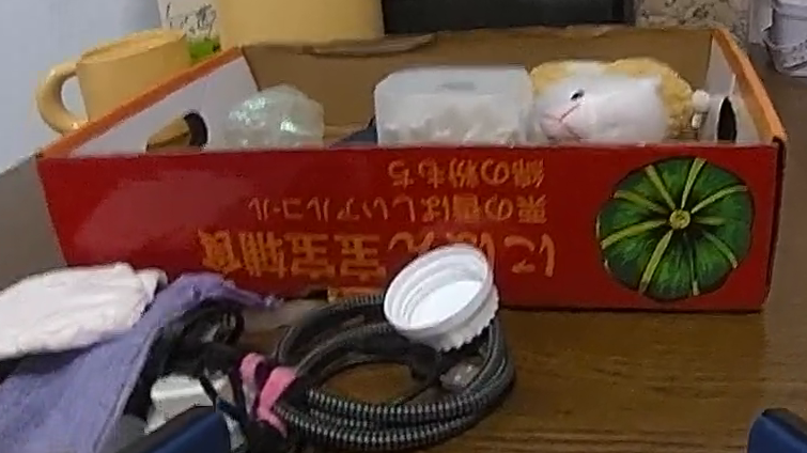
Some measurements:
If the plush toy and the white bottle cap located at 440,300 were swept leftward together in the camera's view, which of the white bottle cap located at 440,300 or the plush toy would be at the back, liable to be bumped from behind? the plush toy
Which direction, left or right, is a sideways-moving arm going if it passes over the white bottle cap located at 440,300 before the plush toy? right
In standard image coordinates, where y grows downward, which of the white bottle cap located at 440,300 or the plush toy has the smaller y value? the plush toy
